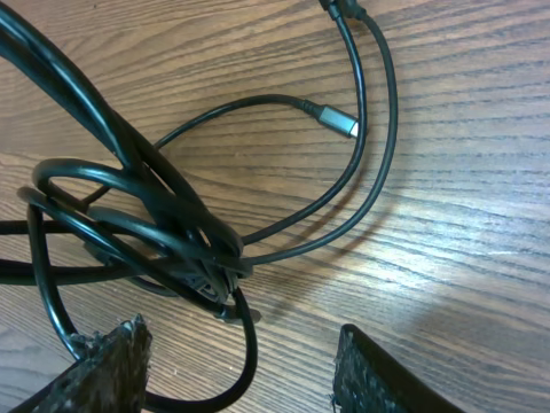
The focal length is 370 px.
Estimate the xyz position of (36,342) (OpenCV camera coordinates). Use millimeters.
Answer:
(-203, 116, 300)

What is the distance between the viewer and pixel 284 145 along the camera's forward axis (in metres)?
0.23

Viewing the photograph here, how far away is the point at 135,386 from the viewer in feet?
0.26

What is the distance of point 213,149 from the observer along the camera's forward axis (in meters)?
0.25

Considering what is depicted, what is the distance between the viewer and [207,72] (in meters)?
0.27

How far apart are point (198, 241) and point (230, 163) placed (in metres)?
0.14

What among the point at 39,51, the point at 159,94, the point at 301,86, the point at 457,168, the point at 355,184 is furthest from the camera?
the point at 159,94

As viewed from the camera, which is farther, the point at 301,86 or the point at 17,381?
the point at 17,381

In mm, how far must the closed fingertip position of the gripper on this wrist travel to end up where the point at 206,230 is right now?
32

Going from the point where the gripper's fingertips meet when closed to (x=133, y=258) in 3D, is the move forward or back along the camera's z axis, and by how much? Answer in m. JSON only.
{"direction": "forward", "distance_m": 0.021}

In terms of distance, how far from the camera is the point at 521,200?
0.17 m

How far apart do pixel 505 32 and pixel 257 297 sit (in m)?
0.19

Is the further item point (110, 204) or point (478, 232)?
point (110, 204)

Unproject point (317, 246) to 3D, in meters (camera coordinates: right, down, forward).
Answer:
(0.023, 0.021, 0.203)

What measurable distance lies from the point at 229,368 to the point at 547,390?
152 mm

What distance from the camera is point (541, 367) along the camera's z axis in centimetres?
16.0

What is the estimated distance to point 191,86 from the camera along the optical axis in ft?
0.89

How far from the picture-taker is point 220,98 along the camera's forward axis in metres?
0.26

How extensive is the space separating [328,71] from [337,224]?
9.2cm

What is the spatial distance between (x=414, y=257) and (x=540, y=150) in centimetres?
7.2

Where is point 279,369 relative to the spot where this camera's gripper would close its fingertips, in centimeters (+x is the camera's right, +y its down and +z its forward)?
(0.9, 5.6, 11.2)

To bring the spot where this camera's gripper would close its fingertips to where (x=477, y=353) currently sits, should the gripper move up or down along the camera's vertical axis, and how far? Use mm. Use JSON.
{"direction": "down", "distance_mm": 30}

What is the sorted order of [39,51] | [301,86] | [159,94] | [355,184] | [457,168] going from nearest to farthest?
[39,51], [457,168], [355,184], [301,86], [159,94]

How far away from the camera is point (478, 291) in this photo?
174mm

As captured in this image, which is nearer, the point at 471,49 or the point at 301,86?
the point at 471,49

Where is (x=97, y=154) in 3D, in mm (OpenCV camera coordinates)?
(-151, -44, 306)

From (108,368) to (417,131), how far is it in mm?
181
